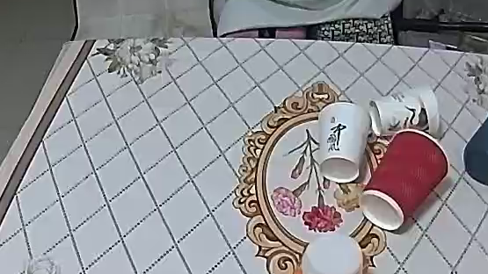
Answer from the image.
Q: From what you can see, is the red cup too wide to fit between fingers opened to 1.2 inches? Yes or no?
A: yes
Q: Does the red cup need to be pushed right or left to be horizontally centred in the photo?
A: left
